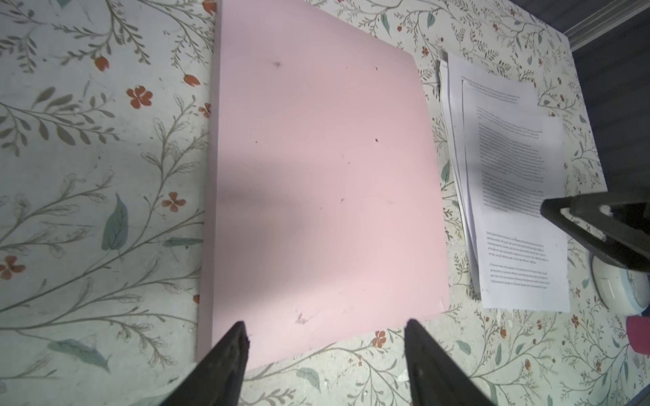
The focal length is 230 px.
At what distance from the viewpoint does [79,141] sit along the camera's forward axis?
152 mm

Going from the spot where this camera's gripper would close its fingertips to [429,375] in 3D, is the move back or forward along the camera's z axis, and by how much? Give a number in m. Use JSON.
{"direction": "back", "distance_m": 0.021}

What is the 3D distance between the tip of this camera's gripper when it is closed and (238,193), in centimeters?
11.2

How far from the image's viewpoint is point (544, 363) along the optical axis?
30.6 centimetres

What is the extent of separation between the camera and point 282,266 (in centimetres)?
17.4

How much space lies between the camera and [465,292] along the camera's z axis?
0.884 feet

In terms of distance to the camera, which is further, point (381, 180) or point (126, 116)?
point (381, 180)

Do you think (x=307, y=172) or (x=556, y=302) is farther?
(x=556, y=302)

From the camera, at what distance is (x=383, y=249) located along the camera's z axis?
0.707ft

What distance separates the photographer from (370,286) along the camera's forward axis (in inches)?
8.07

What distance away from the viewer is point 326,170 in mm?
201

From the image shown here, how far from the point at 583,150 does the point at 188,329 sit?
736 millimetres

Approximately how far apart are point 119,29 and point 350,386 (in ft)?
1.075

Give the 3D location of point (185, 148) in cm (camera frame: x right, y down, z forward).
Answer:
(-10.9, -4.0, 17.8)

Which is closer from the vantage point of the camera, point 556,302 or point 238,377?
point 238,377

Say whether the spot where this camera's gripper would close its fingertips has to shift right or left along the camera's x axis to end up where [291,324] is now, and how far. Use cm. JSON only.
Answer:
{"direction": "left", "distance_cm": 2.4}

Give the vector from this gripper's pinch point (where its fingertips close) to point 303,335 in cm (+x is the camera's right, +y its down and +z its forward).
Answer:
(-1.6, 4.3, 8.0)

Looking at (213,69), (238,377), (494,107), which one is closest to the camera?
(238,377)

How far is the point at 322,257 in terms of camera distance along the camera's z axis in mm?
189

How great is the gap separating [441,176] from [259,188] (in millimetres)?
231

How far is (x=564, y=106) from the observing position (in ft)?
1.567

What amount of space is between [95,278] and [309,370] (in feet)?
0.537

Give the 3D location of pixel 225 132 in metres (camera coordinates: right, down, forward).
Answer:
(-0.074, -0.050, 0.171)

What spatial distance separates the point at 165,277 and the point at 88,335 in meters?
0.047

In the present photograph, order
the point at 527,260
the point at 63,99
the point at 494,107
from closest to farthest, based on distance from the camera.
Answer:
1. the point at 63,99
2. the point at 527,260
3. the point at 494,107

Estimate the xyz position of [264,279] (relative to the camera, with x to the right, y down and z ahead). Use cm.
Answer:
(-4.4, 5.2, 16.6)

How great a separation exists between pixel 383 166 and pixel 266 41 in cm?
15.2
